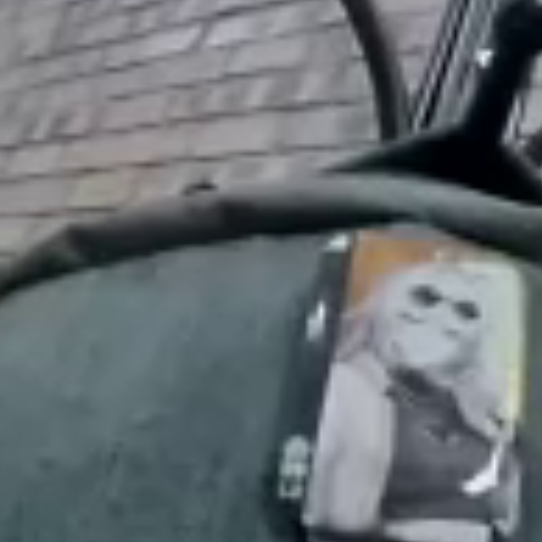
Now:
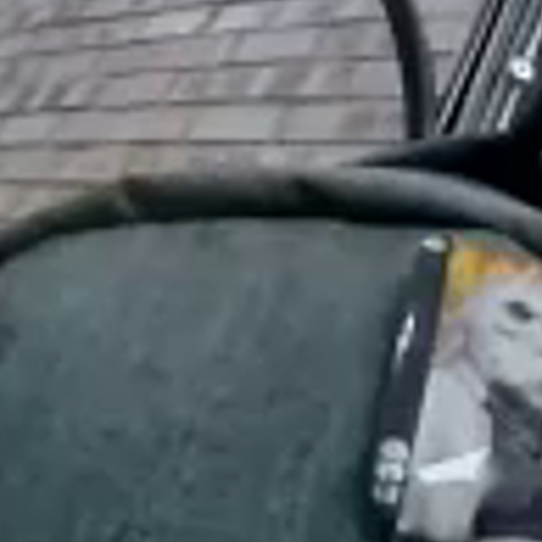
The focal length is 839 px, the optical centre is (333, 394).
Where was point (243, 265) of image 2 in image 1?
[173, 292]
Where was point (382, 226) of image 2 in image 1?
[307, 234]
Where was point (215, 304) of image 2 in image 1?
[149, 324]
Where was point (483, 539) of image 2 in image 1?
[391, 523]
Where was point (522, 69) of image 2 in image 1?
[486, 60]
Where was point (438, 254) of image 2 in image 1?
[342, 254]
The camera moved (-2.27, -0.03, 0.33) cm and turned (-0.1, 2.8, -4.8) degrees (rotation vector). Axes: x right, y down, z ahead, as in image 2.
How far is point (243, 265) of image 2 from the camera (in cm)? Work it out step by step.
Match in image 1: (173, 292)
Lens distortion: small
With the camera's turn undone = (173, 292) rotated by (0.1, -2.8, 4.8) degrees = (139, 275)
Parallax in x = 139 − 243 = -104 px
Pixels from centre = 139 − 333 = -194 px
Depth = (focal length × move right − pixels from centre × move ahead) ÷ parallax = (839 × (-2.27) − (-194) × 0.33) ÷ (-104) = (-1904.53 − (-64.02)) ÷ (-104) = -1840.51 ÷ (-104) = 17.7 cm
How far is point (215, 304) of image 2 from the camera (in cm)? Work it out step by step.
Match in image 1: (149, 324)
Lens distortion: small
With the camera's turn undone = (149, 324) rotated by (0.1, -2.8, 4.8) degrees = (112, 305)
Parallax in x = 112 − 215 = -103 px
Pixels from centre = 112 − 333 = -221 px
Depth = (focal length × move right − pixels from centre × move ahead) ÷ parallax = (839 × (-2.27) − (-221) × 0.33) ÷ (-103) = (-1904.53 − (-72.93)) ÷ (-103) = -1831.6 ÷ (-103) = 17.8 cm
